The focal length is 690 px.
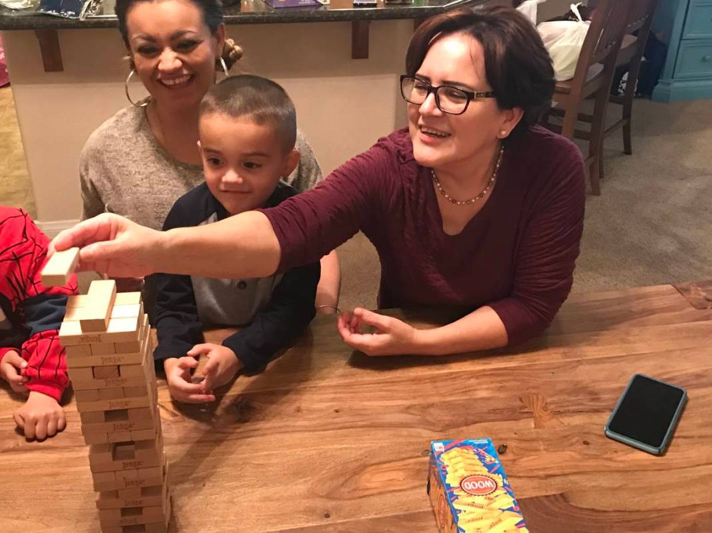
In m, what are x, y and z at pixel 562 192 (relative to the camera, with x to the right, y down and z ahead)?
(0.37, -0.13, 1.24)

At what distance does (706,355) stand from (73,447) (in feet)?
3.40

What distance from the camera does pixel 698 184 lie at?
3713mm

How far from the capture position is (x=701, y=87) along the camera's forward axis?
15.7ft

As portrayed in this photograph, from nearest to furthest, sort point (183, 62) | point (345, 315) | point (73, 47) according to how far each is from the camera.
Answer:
1. point (345, 315)
2. point (183, 62)
3. point (73, 47)

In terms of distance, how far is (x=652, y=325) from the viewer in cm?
128

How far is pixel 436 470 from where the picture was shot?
875mm

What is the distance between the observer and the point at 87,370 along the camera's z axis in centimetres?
74

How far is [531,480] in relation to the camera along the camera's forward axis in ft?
3.10

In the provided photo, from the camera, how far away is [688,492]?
0.94 metres

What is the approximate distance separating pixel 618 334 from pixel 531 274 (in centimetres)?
19

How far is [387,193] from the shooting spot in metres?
1.27

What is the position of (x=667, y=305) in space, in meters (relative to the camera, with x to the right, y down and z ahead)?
(0.60, 0.07, 1.33)

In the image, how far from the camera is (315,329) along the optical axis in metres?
1.25

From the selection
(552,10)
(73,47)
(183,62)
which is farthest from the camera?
(552,10)

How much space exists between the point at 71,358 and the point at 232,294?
534mm

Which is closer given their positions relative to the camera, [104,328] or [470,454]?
[104,328]

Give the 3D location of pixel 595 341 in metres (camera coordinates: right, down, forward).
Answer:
(0.43, 0.13, 1.23)

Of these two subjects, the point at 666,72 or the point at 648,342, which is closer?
the point at 648,342

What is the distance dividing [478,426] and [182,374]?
1.50ft

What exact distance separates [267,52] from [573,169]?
6.32 ft

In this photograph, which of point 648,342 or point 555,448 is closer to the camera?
point 555,448

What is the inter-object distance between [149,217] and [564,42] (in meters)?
2.36
